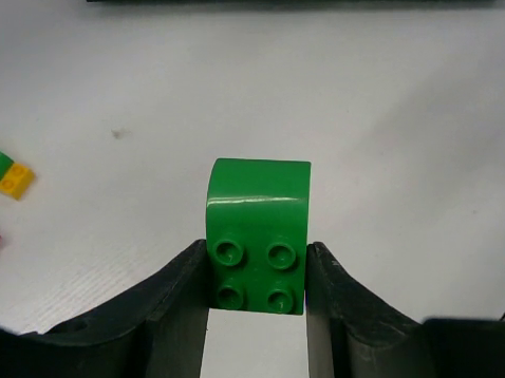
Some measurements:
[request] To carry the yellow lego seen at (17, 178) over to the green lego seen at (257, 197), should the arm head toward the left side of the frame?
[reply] No.
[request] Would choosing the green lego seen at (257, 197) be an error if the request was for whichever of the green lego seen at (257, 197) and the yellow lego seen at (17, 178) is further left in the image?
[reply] Yes.
